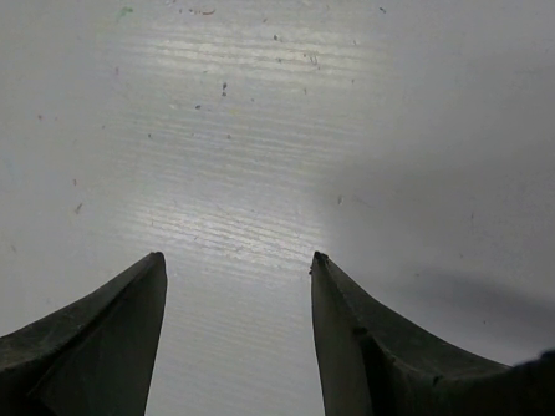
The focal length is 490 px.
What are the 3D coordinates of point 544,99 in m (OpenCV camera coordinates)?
(0.099, -0.040, 0.185)

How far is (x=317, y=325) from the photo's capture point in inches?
5.23

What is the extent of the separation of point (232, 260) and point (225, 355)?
0.162 ft

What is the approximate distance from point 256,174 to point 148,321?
4.49 inches

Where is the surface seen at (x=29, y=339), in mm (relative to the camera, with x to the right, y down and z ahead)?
(-43, 23, 82)

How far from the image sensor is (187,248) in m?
0.246

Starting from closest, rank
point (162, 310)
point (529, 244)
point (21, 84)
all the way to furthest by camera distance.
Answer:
point (162, 310) → point (529, 244) → point (21, 84)

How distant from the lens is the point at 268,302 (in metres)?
0.234

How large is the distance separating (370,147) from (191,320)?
12.5 centimetres

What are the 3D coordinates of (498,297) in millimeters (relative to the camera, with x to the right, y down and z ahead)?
(88, 36, 199)

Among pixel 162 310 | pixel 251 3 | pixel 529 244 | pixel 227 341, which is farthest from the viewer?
pixel 227 341

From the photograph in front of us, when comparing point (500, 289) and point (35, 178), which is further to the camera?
point (35, 178)

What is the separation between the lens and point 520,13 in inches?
7.27

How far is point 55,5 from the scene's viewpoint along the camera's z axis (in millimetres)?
256

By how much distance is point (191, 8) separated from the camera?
23.0cm

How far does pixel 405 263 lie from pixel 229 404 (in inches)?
4.56

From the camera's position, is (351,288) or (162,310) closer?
(351,288)

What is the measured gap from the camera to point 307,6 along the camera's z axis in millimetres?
211

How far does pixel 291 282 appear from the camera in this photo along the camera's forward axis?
228 mm

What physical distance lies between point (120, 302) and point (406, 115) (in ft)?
0.472

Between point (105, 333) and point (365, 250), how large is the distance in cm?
14.3

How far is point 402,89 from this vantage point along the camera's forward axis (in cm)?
20.2

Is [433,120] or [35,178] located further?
[35,178]
